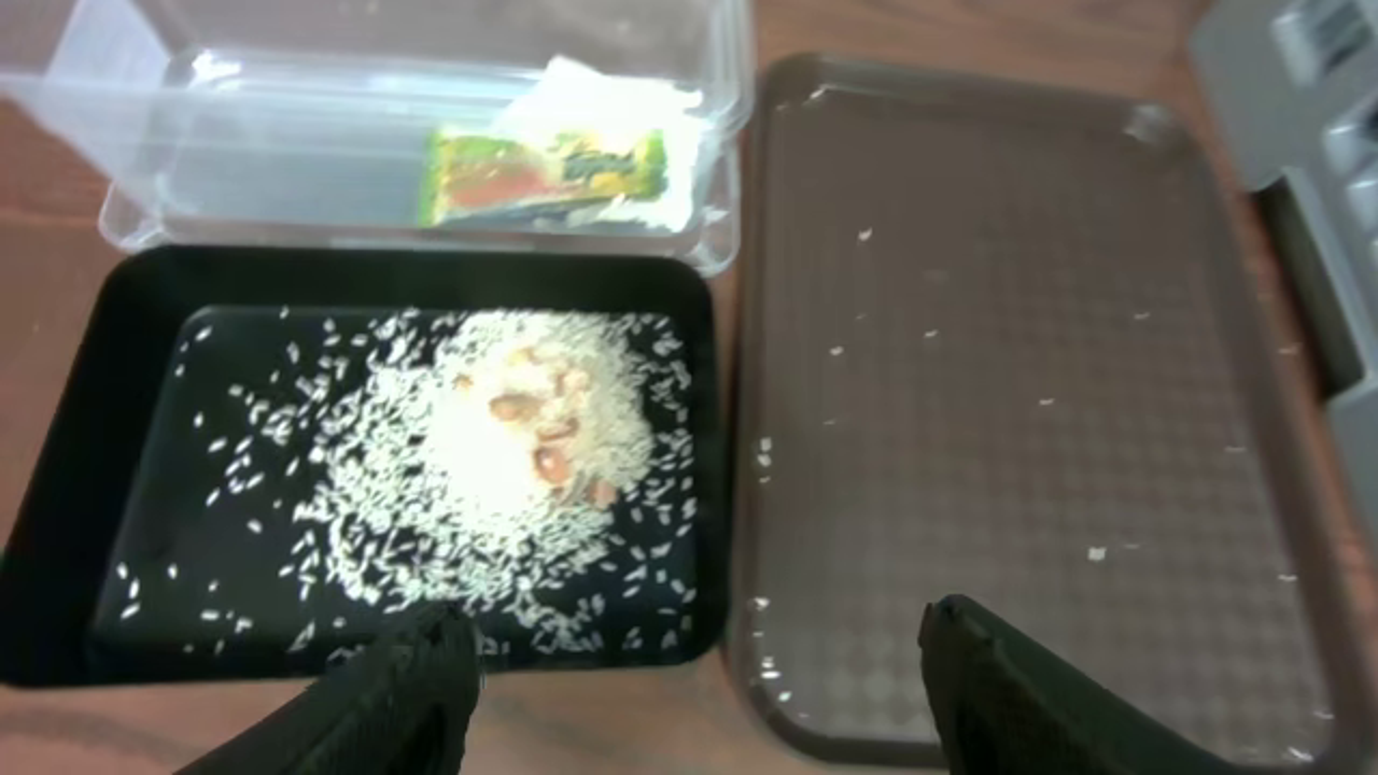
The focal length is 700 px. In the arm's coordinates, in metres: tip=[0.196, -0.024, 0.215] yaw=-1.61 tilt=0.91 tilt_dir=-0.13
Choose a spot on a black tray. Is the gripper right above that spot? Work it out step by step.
Black tray: pixel (125, 474)
Where the gripper would land: (625, 695)
Offset right in the picture: about -0.221 m
Offset up in the picture: about 0.084 m
Picture right, in the arm's axes = (cos(yaw), sin(yaw)) = (cos(-1.61), sin(-1.61)) = (-0.039, -0.999)
Picture up, in the arm's axes = (-sin(yaw), cos(yaw)) = (0.999, -0.039)
Move = offset right * picture right + offset up * picture up = -0.221 * (-0.039, -0.999) + 0.084 * (0.999, -0.039) = (0.093, 0.218) m
New position = tip + move = (0.196, -0.024) + (0.093, 0.218) = (0.289, 0.194) m
Distance to move = sqrt(0.093^2 + 0.218^2) = 0.237 m
Lined up (within 0.02 m)? 0.237 >= 0.02, so no
